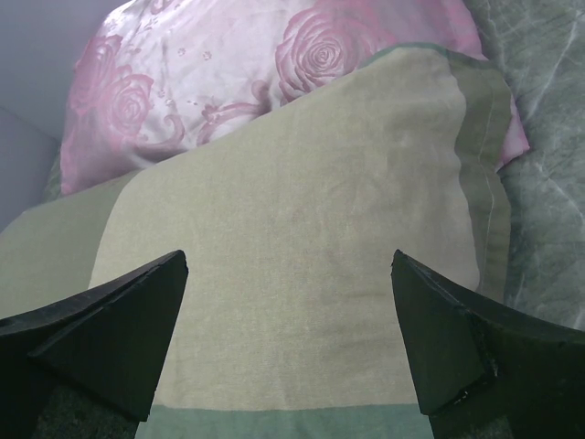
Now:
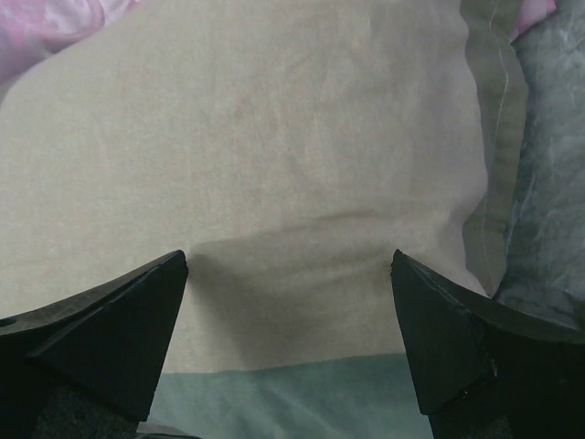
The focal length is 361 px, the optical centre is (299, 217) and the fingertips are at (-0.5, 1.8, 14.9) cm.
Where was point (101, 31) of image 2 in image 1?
[195, 153]
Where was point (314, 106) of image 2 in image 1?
[347, 217]
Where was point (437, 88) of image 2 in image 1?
[437, 205]
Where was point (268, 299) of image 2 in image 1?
[309, 353]
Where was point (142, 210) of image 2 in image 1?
[221, 282]
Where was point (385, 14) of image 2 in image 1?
[398, 154]
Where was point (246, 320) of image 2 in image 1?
[291, 369]
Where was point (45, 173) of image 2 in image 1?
[151, 251]
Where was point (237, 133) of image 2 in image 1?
[292, 232]
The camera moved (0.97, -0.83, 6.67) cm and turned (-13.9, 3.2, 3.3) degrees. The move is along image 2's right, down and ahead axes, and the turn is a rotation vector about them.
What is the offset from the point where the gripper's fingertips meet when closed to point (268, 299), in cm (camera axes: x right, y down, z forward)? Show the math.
Same point in image 1: (309, 353)
Lens distortion: small
Corrected for the turn = (309, 353) rotated by (13.9, -3.2, -3.3) degrees = (294, 259)
Disparity in y = 259 − 299 = -40 px
Pixels from centre = 259 − 217 = 42 px
Depth = (focal length × move down − pixels from centre × move ahead) / disparity = (361 × (-0.83) − 42 × 6.67) / (-40) = (-299.63 − 280.14) / (-40) = -579.77 / (-40) = 14.5 cm
Right of the camera = (x − centre x) × depth / focal length = (268 − 299) × 14.5 / 361 = -1.2 cm
Down from the camera = (y − centre y) × depth / focal length = (299 − 217) × 14.5 / 361 = 3.3 cm
From the fingertips = (right, down, depth) − fingertips = (-1.2, 3.3, 14.5) − (-0.5, 1.8, 14.9) = (-0.7, 1.5, -0.4) cm
Is that point where the fingertips would close? yes
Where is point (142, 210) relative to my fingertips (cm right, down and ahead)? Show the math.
Same point in image 1: (221, 282)
Lens distortion: small
Corrected for the turn = (221, 282) rotated by (13.9, -3.2, -3.3) degrees = (202, 199)
Disparity in x = 202 − 142 = 60 px
Pixels from centre = 202 − 299 = -97 px
Depth = (focal length × move right − pixels from centre × move ahead) / disparity = (361 × 0.97 − (-97) × 6.67) / 60 = (350.17 − (-646.99)) / 60 = 997.16 / 60 = 16.6 cm
Right of the camera = (x − centre x) × depth / focal length = (142 − 299) × 16.6 / 361 = -7.2 cm
Down from the camera = (y − centre y) × depth / focal length = (210 − 217) × 16.6 / 361 = -0.3 cm
From the fingertips = (right, down, depth) − fingertips = (-7.2, -0.3, 16.6) − (-0.5, 1.8, 14.9) = (-6.7, -2.1, 1.7) cm
Is that point where the fingertips would close? no
